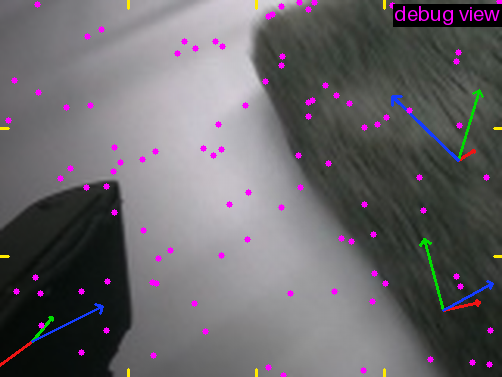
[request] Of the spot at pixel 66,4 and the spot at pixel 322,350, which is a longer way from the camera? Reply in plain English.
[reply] In terms of distance to the camera, between the spot at pixel 66,4 and the spot at pixel 322,350 the larger belongs to the spot at pixel 66,4.
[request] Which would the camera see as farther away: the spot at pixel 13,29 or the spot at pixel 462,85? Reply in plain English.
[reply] Ranking the spot at pixel 13,29 and the spot at pixel 462,85 by depth, the farther comes out as the spot at pixel 13,29.
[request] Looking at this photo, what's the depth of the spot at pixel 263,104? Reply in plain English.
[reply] Measured from the camera, the spot at pixel 263,104 is 18.2 cm away.
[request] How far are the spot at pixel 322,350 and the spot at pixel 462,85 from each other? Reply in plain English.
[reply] Going straight from the spot at pixel 322,350 to the spot at pixel 462,85 covers 7.2 cm.
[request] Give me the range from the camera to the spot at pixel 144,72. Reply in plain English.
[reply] From the look of it, the spot at pixel 144,72 is 18.4 cm from the camera.
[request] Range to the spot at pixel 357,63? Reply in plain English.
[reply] The distance between the lens and the spot at pixel 357,63 is 16.3 cm.
